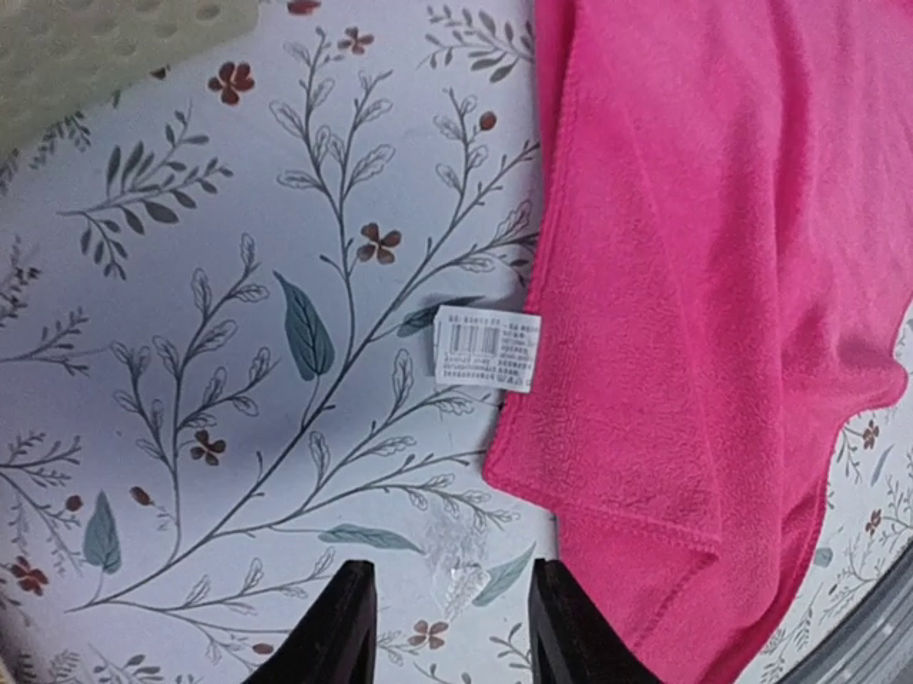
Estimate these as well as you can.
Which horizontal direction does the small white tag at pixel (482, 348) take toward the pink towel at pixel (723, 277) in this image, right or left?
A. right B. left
A. right
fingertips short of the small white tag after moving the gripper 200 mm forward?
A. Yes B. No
B. No
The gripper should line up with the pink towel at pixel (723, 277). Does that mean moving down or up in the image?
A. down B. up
B. up
